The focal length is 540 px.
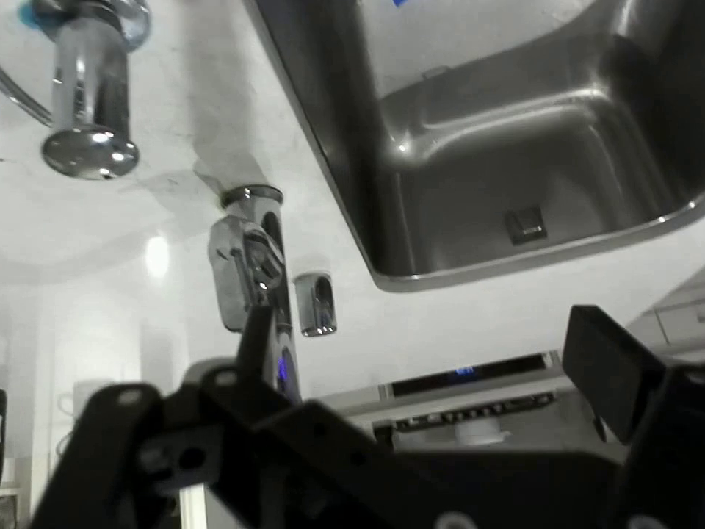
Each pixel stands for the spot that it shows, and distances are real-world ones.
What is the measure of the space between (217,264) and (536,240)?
1.796 ft

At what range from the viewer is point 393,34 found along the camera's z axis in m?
0.623

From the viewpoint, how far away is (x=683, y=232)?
28.95 inches

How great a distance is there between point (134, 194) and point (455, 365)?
1.168 m

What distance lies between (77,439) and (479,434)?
3172 millimetres

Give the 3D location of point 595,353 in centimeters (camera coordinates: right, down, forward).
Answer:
(6.3, 2.3, 14.6)

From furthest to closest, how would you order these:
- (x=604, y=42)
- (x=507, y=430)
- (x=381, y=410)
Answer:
(x=507, y=430) → (x=381, y=410) → (x=604, y=42)

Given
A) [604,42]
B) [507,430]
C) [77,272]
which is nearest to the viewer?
[77,272]

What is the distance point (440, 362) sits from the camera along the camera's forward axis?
4.502ft

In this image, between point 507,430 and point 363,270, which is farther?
point 507,430

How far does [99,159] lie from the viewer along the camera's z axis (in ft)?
0.716

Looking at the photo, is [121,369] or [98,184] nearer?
[98,184]

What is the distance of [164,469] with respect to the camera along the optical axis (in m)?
0.109

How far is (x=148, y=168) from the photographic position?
36.7 centimetres

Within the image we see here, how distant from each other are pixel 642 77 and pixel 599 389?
27.70 inches

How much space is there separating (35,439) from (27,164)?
4.112 feet

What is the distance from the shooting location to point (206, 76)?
29.8 centimetres

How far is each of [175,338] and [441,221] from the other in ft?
1.370

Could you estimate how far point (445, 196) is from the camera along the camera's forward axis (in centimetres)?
79.7

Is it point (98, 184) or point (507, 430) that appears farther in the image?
point (507, 430)

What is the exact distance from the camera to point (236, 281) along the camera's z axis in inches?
13.42

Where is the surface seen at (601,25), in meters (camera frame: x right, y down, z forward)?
(0.302, -0.292, 0.681)

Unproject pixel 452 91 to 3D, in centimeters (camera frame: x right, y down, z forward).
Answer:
(13.4, -23.4, 74.2)
